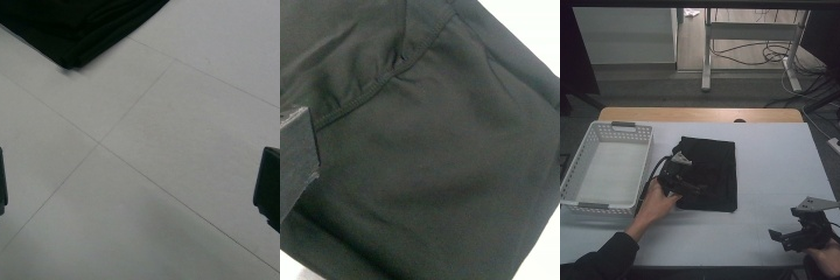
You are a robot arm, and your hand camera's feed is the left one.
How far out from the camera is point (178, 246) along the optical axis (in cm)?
14.1

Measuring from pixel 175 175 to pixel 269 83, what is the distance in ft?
0.323

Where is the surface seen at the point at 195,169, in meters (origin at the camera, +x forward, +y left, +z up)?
(0.162, -0.033, -0.018)

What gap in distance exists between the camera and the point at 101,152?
16.7 centimetres

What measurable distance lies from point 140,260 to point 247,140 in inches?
3.92

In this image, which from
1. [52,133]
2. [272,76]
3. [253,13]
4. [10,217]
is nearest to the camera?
[10,217]

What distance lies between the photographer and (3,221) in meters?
0.146

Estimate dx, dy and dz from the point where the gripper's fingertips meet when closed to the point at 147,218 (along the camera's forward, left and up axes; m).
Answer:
(0.035, -0.011, -0.037)

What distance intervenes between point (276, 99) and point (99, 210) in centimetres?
14.0

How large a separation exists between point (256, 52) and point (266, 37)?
18 millimetres

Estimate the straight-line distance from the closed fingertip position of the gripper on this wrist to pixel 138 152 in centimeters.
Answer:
5.5

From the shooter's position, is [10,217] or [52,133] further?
[52,133]

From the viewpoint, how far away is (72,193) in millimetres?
154

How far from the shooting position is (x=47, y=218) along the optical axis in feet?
0.482

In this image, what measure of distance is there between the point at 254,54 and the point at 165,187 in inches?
5.02

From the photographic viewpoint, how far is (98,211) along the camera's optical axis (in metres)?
0.149

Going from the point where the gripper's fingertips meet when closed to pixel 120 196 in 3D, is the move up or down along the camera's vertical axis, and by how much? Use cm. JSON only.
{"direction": "down", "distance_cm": 2.6}

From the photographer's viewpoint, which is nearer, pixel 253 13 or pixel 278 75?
pixel 278 75

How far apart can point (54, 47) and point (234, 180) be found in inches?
6.83

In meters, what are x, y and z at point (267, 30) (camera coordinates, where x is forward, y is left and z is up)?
(0.217, -0.100, 0.087)

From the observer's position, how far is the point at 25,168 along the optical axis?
0.162 meters

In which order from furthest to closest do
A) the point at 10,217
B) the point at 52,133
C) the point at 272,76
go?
1. the point at 272,76
2. the point at 52,133
3. the point at 10,217

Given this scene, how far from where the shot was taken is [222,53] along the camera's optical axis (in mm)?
206

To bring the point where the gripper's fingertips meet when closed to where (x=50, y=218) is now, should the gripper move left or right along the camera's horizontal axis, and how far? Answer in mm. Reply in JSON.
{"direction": "left", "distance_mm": 47}

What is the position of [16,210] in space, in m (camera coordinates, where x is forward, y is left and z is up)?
(0.149, 0.077, -0.044)

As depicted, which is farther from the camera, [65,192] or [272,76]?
[272,76]

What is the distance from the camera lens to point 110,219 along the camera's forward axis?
0.482ft
